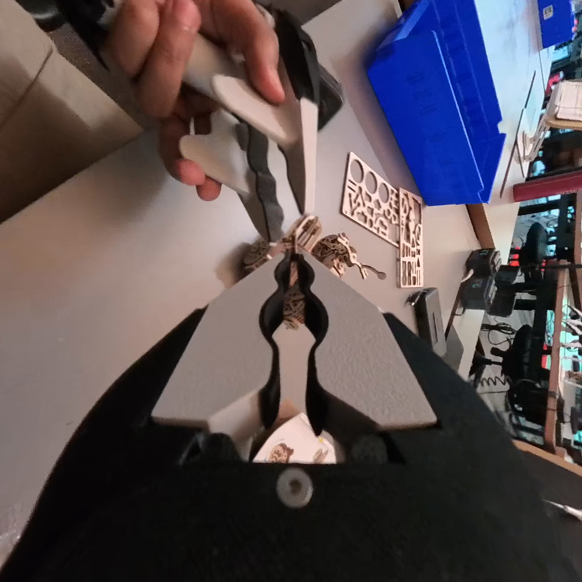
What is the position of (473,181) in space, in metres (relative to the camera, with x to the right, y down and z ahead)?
(0.299, -0.180, 0.476)

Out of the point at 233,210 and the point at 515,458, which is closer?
the point at 515,458

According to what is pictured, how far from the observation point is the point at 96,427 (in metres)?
0.064

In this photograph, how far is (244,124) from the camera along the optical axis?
0.200 meters

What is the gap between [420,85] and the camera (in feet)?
1.327

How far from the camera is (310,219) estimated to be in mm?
304

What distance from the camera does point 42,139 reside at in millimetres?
266

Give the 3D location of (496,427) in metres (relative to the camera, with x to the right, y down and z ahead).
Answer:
(0.043, 0.028, 0.063)

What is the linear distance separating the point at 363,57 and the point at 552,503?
61.6cm

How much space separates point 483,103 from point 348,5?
32.7 cm

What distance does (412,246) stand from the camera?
0.524 meters

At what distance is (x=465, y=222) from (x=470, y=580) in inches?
31.90

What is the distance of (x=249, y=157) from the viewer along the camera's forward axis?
19.2 cm

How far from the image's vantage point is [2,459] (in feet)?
0.604

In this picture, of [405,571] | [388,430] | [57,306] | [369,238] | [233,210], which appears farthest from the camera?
[369,238]

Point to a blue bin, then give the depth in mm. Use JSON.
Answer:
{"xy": [441, 97], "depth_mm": 402}

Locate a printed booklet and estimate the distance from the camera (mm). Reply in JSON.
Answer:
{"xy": [298, 441], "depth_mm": 298}

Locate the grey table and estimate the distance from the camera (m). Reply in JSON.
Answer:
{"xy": [74, 290], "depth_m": 0.205}

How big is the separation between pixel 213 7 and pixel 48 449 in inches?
11.01

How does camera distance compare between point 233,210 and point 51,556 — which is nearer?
point 51,556
